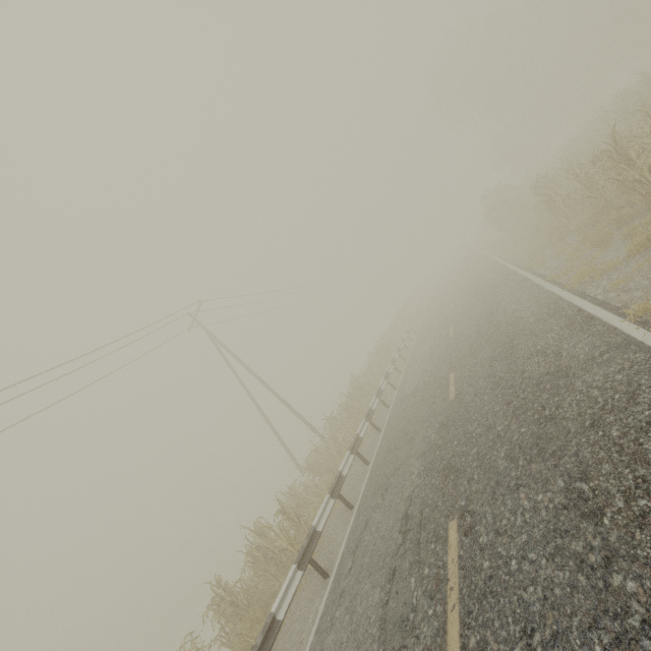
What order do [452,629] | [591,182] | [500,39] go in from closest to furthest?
[452,629], [591,182], [500,39]

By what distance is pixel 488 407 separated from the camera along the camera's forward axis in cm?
669

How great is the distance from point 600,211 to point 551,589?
38.2ft

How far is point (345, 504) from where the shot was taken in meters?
9.37

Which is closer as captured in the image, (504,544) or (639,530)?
(639,530)

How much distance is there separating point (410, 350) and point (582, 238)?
39.6ft

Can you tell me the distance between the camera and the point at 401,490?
7141 mm

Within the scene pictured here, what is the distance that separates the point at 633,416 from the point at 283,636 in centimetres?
814

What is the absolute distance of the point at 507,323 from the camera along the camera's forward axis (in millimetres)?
9633

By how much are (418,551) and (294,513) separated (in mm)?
6032

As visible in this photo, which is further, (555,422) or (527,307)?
(527,307)

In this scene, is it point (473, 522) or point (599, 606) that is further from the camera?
point (473, 522)

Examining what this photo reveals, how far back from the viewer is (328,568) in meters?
7.89

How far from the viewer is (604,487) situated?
11.3 ft

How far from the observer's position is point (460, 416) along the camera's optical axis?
7438 millimetres

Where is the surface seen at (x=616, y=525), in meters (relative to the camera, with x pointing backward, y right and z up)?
(-3.06, 2.74, -1.88)

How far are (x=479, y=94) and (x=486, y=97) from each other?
112 inches

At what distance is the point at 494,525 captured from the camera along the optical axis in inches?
166

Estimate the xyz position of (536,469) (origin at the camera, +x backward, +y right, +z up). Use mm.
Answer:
(-4371, 2834, -1933)

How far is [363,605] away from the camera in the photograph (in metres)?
5.26

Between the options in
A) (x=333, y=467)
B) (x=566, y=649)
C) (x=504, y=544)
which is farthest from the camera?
(x=333, y=467)
